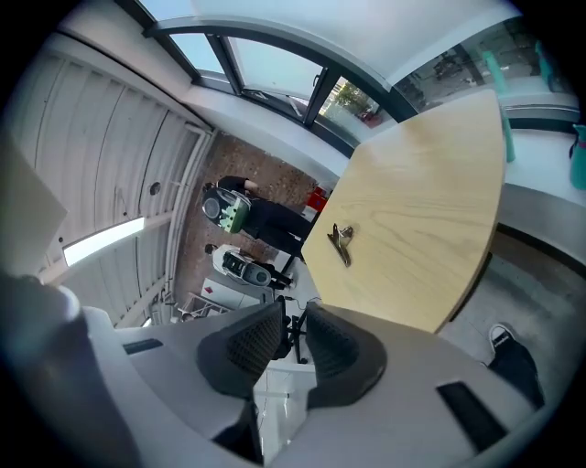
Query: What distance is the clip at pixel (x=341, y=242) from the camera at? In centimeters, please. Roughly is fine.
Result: That's 40 cm.
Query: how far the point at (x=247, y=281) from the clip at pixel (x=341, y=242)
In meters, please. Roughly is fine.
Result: approx 2.01 m
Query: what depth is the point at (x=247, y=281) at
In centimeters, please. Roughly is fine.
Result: Depth: 206 cm.
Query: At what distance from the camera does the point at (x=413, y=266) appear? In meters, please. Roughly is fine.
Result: It's 0.18 m away.
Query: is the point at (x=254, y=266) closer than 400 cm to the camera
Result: Yes.
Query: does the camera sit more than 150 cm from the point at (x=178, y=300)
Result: Yes.
